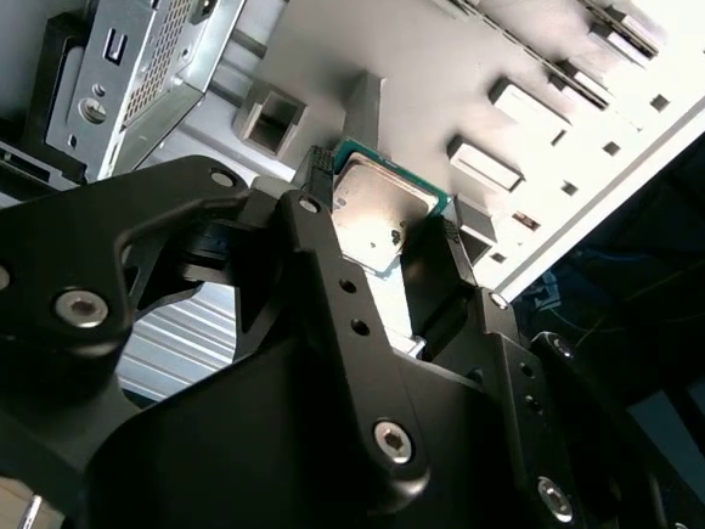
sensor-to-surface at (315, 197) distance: 12 cm
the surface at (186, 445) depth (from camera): 6 cm
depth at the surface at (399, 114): 34 cm
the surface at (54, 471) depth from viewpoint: 6 cm
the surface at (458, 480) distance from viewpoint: 7 cm
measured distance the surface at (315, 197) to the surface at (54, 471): 8 cm
